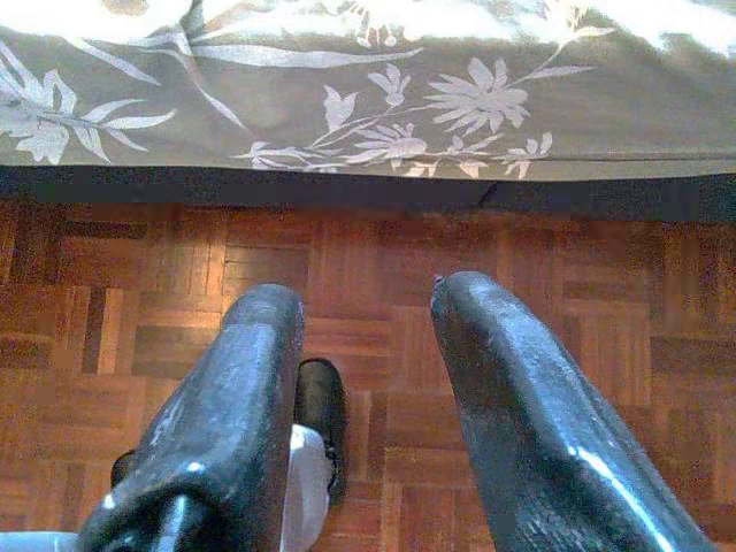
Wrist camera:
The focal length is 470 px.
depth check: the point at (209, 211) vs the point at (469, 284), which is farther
the point at (209, 211)
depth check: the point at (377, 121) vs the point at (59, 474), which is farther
the point at (59, 474)
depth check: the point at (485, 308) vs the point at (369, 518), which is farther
the point at (369, 518)
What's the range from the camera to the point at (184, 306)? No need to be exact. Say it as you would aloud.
seventy-two centimetres
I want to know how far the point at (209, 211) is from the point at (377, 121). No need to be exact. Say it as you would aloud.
forty-three centimetres
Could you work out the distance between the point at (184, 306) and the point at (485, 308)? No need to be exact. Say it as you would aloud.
seventy-one centimetres
